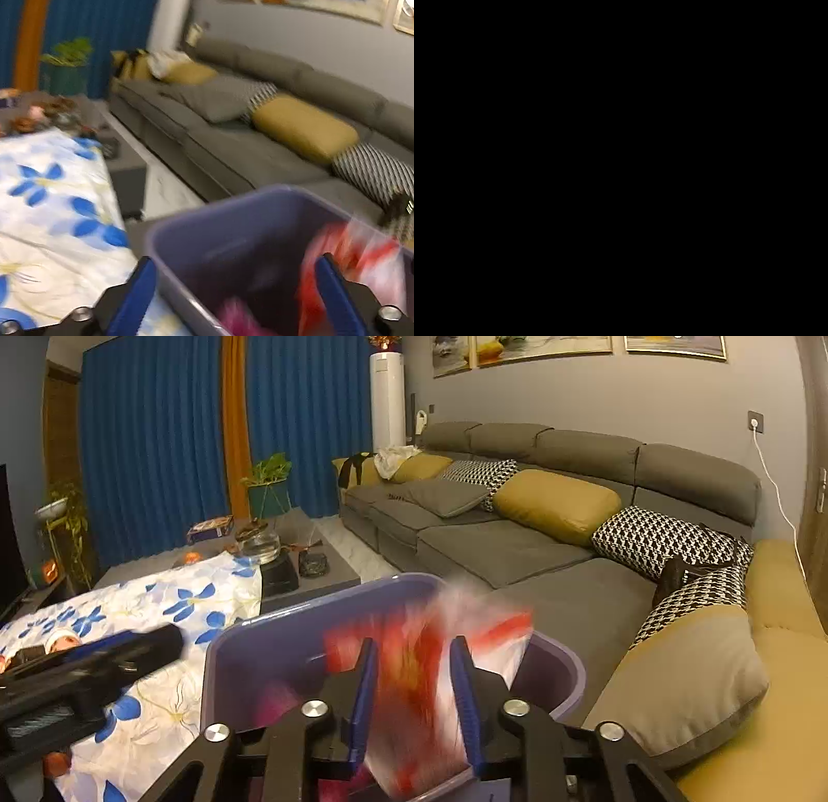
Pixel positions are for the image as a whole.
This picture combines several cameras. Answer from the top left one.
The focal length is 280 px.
The distance separating the flower-print cloth at pixel (28, 210) and the purple bin at pixel (195, 264) is roughly 0.21 m.
Of the pair point (126, 123) and the flower-print cloth at pixel (28, 210), the one farther out is point (126, 123).
Seen from the camera, the purple bin at pixel (195, 264) lies at a depth of 0.28 m.
Between point (237, 31) and point (408, 106), the object deeper in the scene is point (237, 31).
The estimated depth of point (76, 164) from the camera is 0.40 m.
Point (398, 100) and point (408, 106) are 0.11 m apart.
